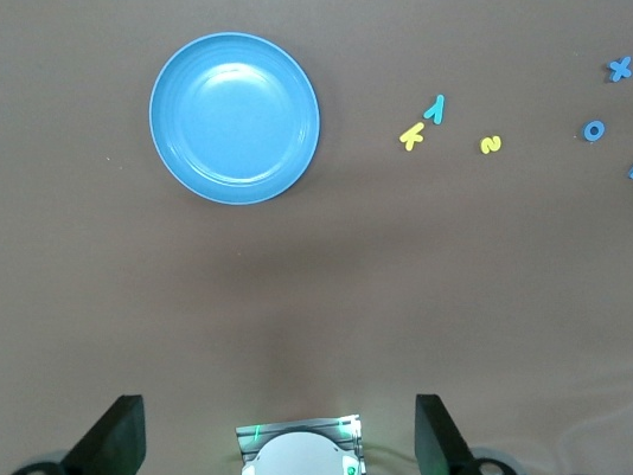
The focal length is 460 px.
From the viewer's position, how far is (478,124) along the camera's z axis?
1.867ft

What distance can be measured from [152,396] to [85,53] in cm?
47.9

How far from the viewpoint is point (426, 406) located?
14.0 centimetres

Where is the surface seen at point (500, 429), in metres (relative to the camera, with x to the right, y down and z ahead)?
(0.292, 0.304, 0.730)

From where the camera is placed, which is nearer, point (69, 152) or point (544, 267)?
point (69, 152)

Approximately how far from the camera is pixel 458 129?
57.0cm

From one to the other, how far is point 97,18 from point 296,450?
0.640 metres

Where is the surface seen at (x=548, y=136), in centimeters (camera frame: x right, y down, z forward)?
(29.2, -12.7, 57.7)

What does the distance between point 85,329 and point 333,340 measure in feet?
1.150

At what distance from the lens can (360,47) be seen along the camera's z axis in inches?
20.98

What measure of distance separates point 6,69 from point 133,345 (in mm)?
386

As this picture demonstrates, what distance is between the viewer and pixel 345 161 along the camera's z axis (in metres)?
0.578

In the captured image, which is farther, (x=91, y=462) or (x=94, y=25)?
(x=94, y=25)

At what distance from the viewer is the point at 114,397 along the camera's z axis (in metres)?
0.681

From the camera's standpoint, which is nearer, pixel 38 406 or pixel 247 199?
pixel 247 199

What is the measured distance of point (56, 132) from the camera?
550 millimetres

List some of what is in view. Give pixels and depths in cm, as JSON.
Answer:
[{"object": "blue plate", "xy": [234, 119], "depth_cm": 55.0}]

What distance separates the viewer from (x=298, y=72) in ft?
1.705
